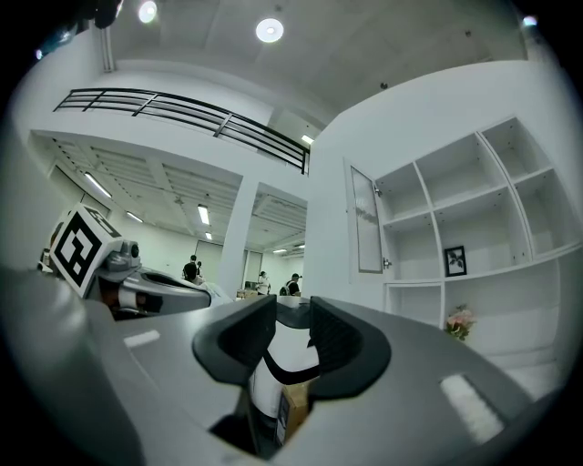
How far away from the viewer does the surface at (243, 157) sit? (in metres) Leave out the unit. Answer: 1.589
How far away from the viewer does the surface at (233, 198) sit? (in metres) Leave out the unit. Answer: 2.515
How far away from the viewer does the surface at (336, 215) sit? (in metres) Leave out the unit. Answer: 1.396
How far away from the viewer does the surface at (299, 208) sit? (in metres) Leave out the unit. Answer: 2.650
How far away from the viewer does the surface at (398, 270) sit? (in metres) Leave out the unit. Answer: 0.708
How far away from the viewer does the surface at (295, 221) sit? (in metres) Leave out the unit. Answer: 3.169
